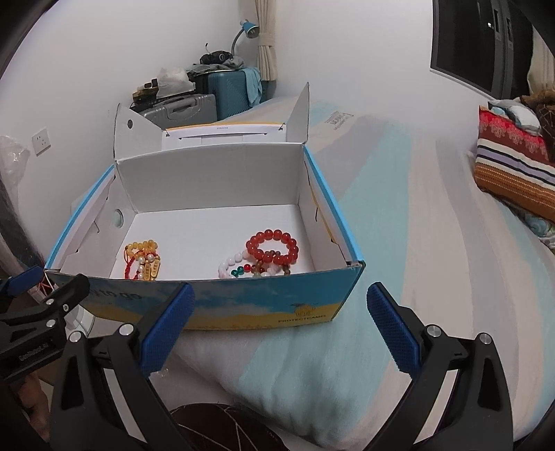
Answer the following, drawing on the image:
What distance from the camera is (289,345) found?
21.1 cm

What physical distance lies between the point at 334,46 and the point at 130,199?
4.305 ft

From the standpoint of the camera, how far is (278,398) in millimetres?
165

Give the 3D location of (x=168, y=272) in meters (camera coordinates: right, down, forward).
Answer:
(-0.165, 0.066, 0.270)

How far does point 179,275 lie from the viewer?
26.7 centimetres

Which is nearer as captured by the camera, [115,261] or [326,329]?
[326,329]

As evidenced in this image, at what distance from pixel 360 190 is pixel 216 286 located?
41.0 centimetres

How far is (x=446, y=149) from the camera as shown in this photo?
0.826 meters

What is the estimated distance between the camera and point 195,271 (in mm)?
275

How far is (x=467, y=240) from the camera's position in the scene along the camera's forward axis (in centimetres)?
34.7

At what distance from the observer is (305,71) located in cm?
109.2

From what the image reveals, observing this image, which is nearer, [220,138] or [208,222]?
[208,222]

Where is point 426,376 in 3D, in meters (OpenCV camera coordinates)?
(0.044, 0.046, 0.042)

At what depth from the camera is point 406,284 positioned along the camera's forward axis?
0.876 feet

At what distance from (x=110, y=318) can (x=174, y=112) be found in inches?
34.18

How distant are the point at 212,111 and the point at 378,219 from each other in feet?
3.198
